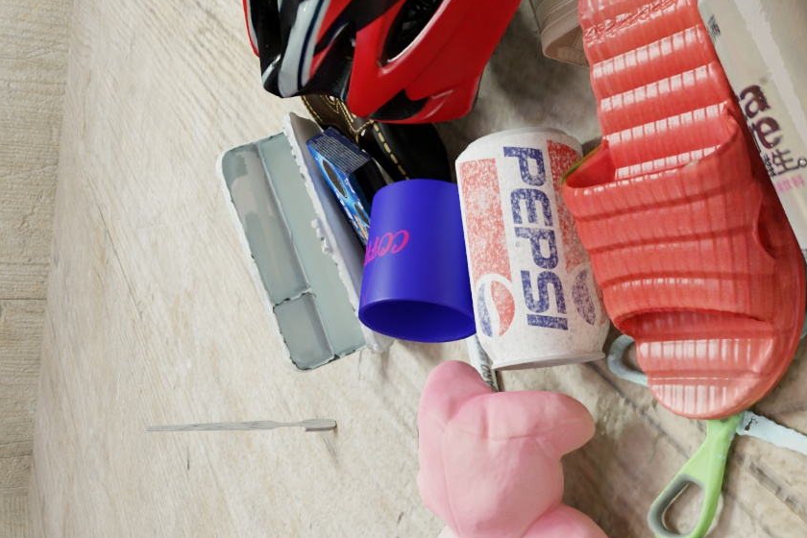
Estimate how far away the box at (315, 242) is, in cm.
71.9
